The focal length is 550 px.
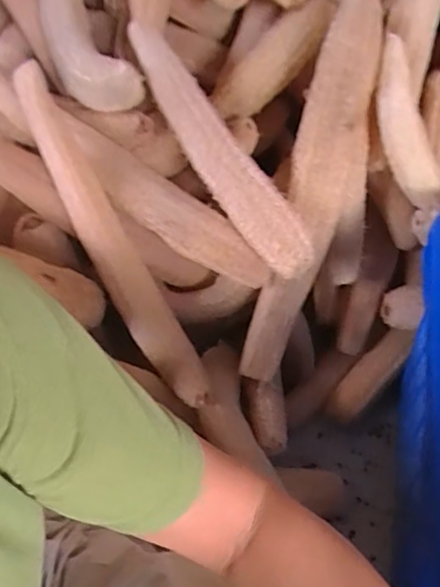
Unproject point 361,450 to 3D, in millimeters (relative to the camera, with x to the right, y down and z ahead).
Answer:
(251, 280, 954)

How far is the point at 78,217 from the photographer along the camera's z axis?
2.447 feet

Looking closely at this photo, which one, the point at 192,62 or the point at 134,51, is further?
the point at 192,62

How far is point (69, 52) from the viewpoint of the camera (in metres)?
0.795

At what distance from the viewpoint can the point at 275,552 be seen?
0.309 m

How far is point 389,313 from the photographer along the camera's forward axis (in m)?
0.964

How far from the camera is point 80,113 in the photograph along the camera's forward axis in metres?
0.824

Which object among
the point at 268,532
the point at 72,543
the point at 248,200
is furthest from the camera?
the point at 248,200

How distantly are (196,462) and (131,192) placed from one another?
53.1 cm

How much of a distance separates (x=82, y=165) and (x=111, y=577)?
0.492 m

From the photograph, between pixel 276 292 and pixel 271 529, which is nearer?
pixel 271 529

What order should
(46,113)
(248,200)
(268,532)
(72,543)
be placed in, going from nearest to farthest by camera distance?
1. (268,532)
2. (72,543)
3. (46,113)
4. (248,200)

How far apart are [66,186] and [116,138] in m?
0.142

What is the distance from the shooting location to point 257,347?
2.788 ft

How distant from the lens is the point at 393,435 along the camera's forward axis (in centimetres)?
96.1

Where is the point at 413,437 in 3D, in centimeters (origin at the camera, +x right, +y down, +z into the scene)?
(29.4, 21.9, 81.3)

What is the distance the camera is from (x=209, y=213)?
2.563ft

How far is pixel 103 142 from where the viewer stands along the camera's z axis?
30.83 inches

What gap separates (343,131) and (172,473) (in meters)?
0.669

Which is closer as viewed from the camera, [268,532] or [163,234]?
[268,532]

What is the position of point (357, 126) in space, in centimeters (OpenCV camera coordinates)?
(20.6, -24.9, 82.8)

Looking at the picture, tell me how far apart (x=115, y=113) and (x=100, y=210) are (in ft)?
0.581

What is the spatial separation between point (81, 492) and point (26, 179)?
0.587 m
